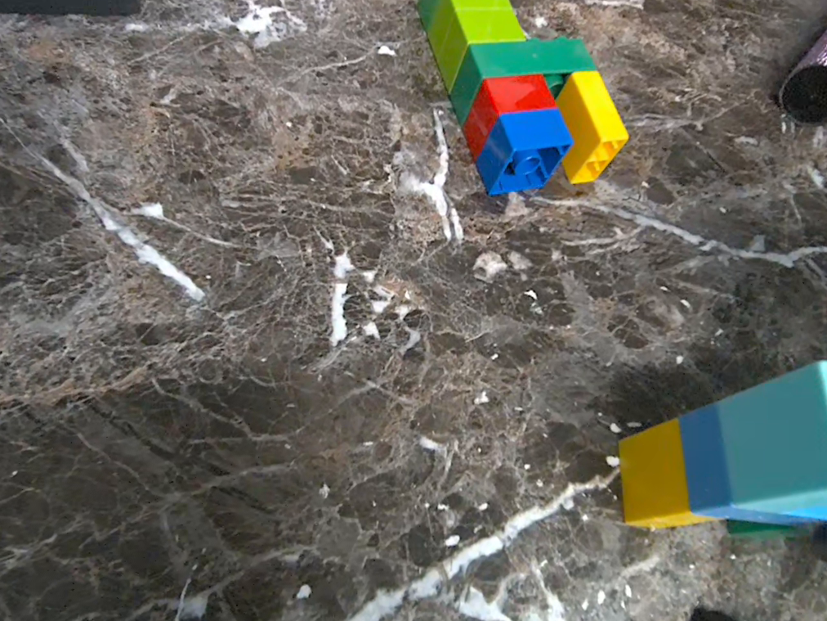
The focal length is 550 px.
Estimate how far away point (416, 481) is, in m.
0.21
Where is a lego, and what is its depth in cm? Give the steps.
Pixel: (529, 140)
Edges: (477, 158), (570, 144)
Span in the image = √((570 - 477)² + (158 - 144)²) = 94 px
Physical span ≈ 4.2 cm
Distance = focal length × physical span / span in the image = 550 × 4.2 / 94 = 24.6 cm
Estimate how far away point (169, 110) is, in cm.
24.2
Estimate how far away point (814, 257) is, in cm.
30.0
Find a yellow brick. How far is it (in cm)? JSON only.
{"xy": [654, 491], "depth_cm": 20.3}
